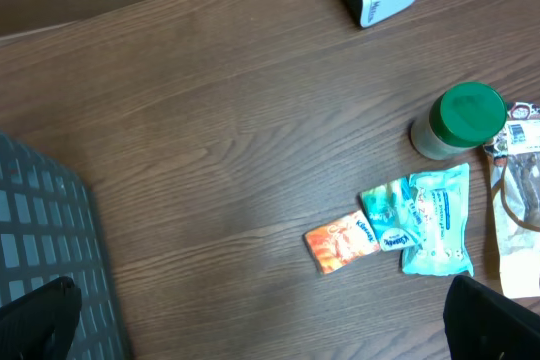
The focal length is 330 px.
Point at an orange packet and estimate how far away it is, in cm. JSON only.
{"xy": [343, 240], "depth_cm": 37.4}
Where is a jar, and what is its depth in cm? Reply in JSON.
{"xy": [463, 120], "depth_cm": 33.1}
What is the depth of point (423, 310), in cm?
38.1
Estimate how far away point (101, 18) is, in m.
0.49
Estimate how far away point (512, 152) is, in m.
0.38
